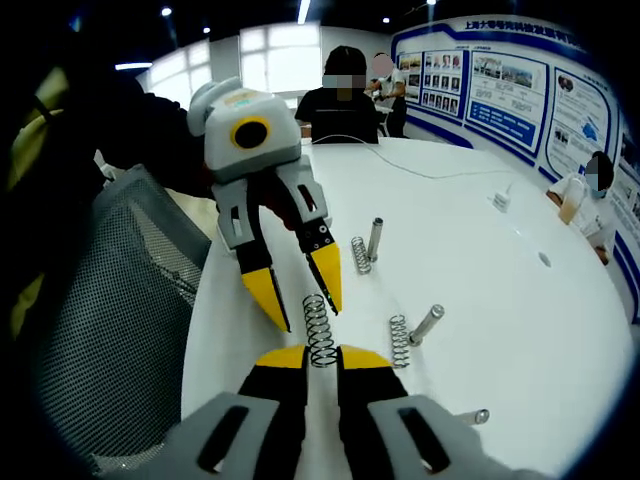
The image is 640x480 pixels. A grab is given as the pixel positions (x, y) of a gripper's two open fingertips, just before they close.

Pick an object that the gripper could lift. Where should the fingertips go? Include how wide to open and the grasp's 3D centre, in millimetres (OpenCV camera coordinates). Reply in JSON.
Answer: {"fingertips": [[367, 234], [382, 250]], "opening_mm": 30, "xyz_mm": [59, -6, 240]}

